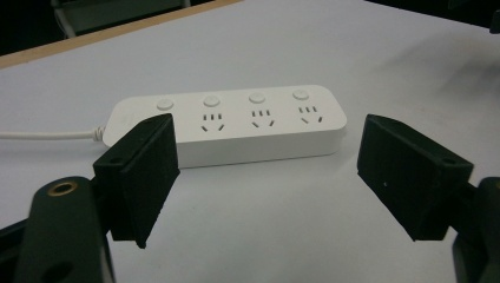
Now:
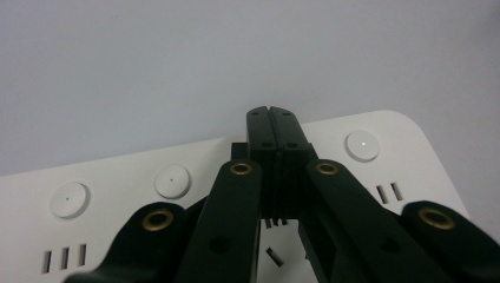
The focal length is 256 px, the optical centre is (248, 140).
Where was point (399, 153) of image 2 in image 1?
[317, 98]
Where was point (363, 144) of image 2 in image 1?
[301, 93]
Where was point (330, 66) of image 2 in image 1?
[296, 81]
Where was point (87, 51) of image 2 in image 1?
[163, 70]
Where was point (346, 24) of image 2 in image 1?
[307, 65]
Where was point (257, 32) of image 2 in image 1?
[257, 66]
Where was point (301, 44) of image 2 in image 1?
[281, 72]
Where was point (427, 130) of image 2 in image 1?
[346, 107]
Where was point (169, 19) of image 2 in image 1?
[209, 60]
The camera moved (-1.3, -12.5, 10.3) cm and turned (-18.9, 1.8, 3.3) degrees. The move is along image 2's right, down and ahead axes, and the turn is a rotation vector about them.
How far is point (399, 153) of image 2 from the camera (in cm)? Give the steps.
Match in image 1: (317, 98)
Lens distortion: small
Corrected for the turn = (317, 98) rotated by (18.9, -1.8, -3.3) degrees = (311, -1)
Parallax in y = -1 - 153 = -154 px
Pixels from centre = -1 - 140 = -141 px
Depth = (focal length * move down - pixels from centre * move ahead) / parallax = (256 * (-12.5) - (-141) * 10.3) / (-154) = (-3200 - (-1452.3)) / (-154) = -1747.7 / (-154) = 11.3 cm
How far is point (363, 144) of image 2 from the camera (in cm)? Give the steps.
Match in image 1: (301, 93)
Lens distortion: small
Corrected for the turn = (301, 93) rotated by (18.9, -1.8, -3.3) degrees = (293, -6)
Parallax in y = -6 - 144 = -150 px
Pixels from centre = -6 - 140 = -146 px
Depth = (focal length * move down - pixels from centre * move ahead) / parallax = (256 * (-12.5) - (-146) * 10.3) / (-150) = (-3200 - (-1503.8)) / (-150) = -1696.2 / (-150) = 11.3 cm
